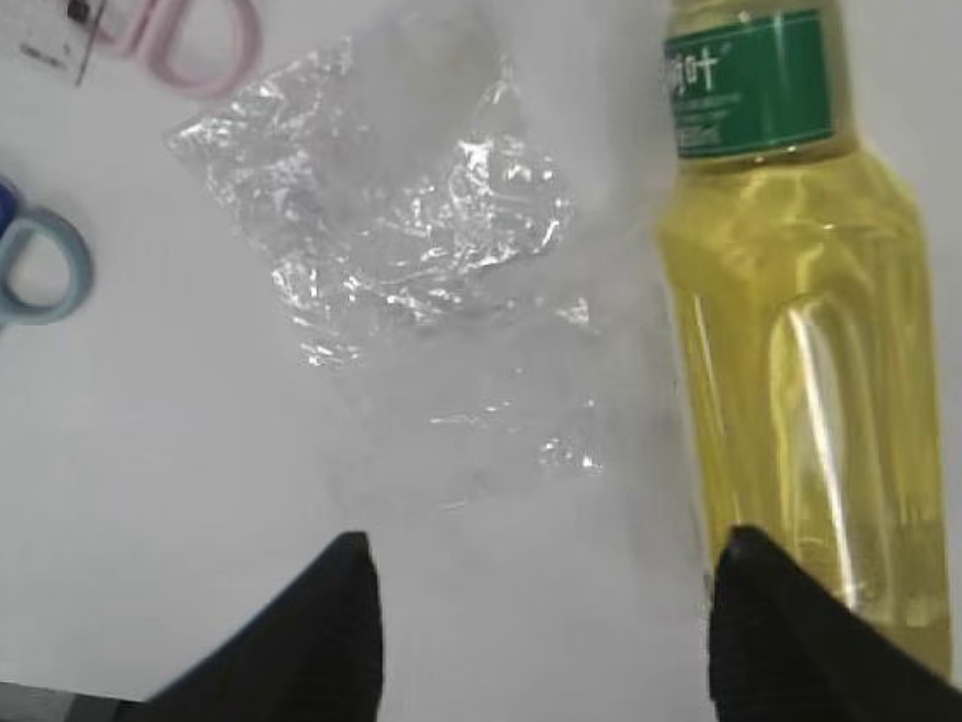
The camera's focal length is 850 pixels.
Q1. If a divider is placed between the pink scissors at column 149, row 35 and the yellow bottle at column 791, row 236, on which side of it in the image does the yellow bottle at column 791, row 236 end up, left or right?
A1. Right.

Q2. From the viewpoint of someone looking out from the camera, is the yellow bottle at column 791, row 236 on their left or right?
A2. Right.

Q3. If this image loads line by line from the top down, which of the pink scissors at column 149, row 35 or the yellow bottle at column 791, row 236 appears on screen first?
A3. The pink scissors.

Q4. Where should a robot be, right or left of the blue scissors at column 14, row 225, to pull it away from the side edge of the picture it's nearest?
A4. Right.

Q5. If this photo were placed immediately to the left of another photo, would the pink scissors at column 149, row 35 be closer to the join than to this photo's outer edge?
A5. No.

